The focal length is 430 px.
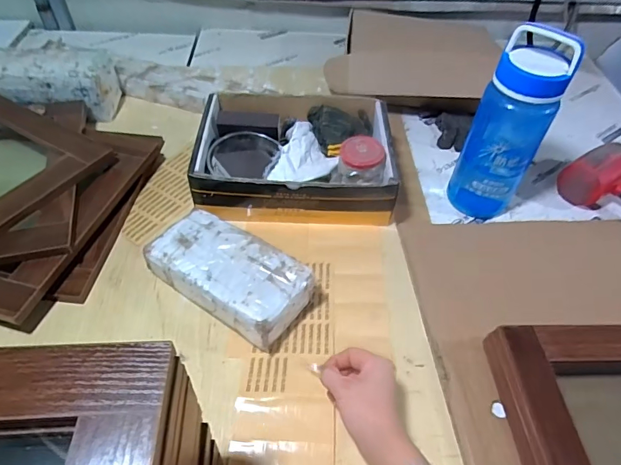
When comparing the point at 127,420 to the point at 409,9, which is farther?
the point at 409,9

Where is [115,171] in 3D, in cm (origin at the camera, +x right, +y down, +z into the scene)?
(-30.9, -9.7, 68.9)

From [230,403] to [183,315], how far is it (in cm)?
13.6

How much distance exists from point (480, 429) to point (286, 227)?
1.245 ft

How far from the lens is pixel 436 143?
0.865 meters

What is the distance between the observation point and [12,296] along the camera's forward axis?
0.543 m

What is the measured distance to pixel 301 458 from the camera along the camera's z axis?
45.5 cm

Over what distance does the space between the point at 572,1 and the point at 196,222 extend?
1092mm

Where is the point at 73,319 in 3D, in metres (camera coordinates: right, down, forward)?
(-0.309, 0.114, 0.565)

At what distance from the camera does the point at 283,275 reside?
1.773 feet

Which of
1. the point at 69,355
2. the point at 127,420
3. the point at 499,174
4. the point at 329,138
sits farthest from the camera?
the point at 329,138

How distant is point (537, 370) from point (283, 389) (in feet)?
0.935

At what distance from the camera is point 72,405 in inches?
9.79

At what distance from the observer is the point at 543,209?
750 mm

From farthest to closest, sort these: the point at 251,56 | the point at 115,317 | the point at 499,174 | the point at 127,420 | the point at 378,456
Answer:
the point at 251,56 > the point at 499,174 > the point at 115,317 > the point at 378,456 > the point at 127,420

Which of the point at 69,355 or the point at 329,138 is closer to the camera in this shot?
the point at 69,355

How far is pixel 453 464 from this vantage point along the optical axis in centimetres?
45.9

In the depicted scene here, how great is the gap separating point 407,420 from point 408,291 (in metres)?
0.176

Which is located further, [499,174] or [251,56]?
[251,56]

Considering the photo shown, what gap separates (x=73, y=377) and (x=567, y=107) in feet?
3.681

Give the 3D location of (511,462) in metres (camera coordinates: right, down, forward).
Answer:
(0.219, 0.251, 0.473)

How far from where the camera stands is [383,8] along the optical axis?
1082 mm

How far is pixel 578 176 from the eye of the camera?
0.741m
